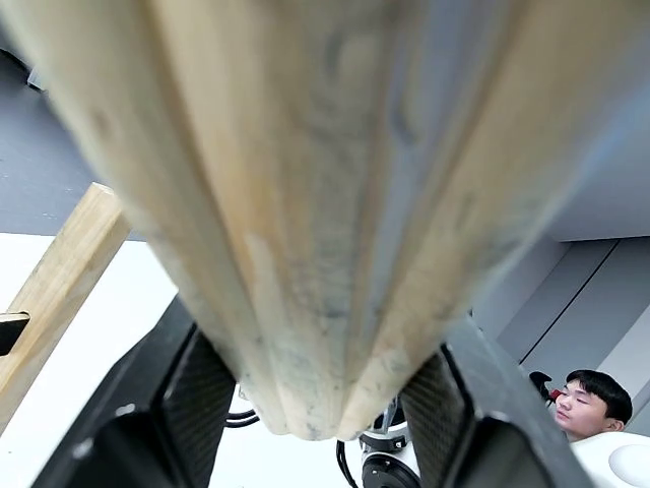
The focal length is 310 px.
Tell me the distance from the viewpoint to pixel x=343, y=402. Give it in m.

0.077 m

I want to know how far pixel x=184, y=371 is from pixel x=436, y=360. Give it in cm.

4.8 cm

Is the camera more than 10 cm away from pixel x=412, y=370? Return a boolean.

false

